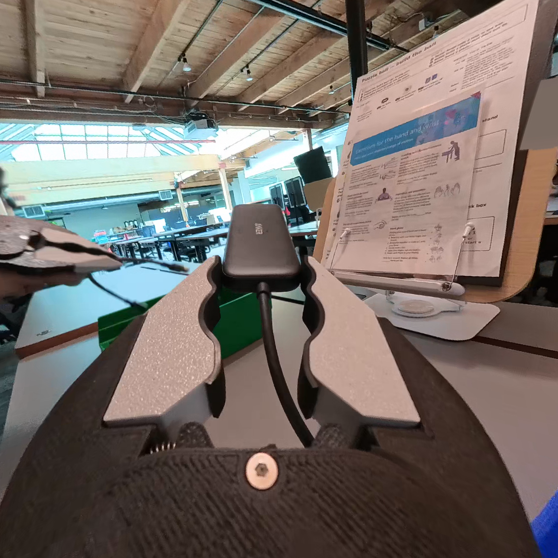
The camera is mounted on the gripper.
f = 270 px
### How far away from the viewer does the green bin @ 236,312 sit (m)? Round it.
0.48 metres

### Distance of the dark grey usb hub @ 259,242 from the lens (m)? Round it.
0.15 metres

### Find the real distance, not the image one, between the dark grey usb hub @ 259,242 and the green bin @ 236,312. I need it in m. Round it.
0.35 metres

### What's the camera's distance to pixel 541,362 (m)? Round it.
0.36 metres

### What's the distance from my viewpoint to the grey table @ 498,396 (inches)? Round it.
13 inches

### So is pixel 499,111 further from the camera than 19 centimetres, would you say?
yes

